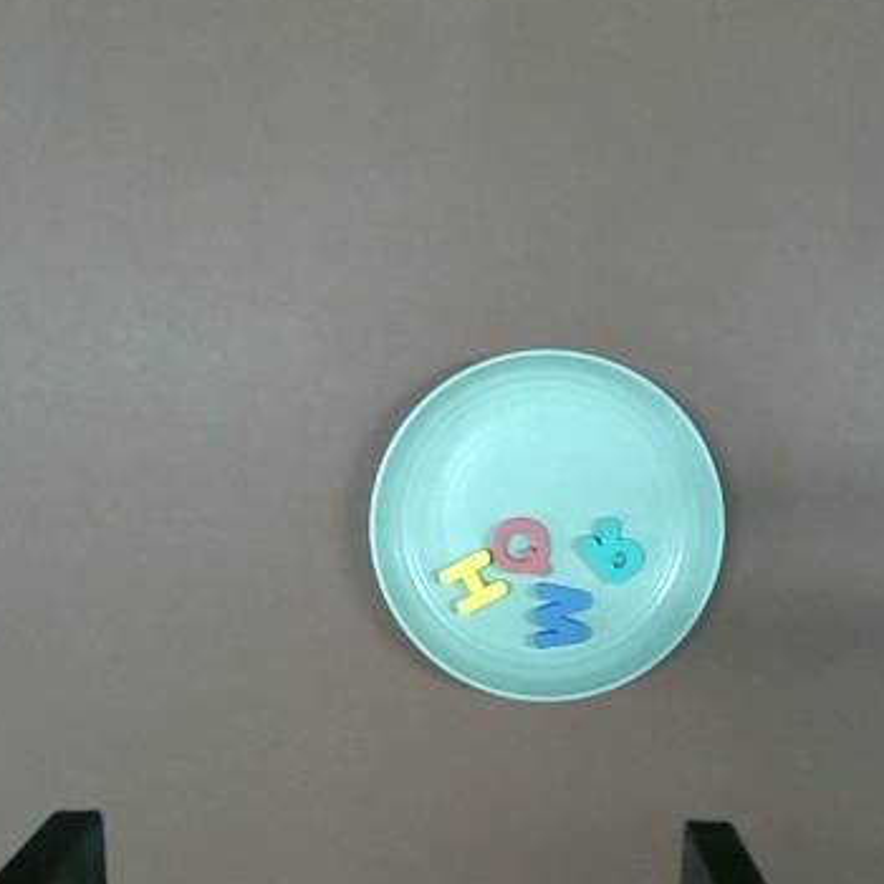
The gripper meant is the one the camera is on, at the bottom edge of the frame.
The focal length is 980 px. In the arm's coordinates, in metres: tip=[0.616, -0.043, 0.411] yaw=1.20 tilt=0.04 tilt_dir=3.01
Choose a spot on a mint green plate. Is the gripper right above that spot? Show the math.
Mint green plate: at (559, 438)
Going straight down, the gripper lands at: (447, 568)
Error right in the image ≈ 0.067 m
Error up in the image ≈ 0.074 m
Image right, in the arm's axes = (cos(yaw), sin(yaw)) = (cos(1.20), sin(1.20)) = (0.362, 0.932)
Image up, in the arm's axes = (-sin(yaw), cos(yaw)) = (-0.932, 0.362)
Move = error right × image right + error up × image up = 0.067 × (0.362, 0.932) + 0.074 × (-0.932, 0.362) = (-0.045, 0.089) m
New position = tip + move = (0.616, -0.043) + (-0.045, 0.089) = (0.571, 0.046) m
Length of the move = √((-0.045)² + 0.089²) = 0.100 m
Lined up (within 0.02 m)? 0.100 ≥ 0.02, so no
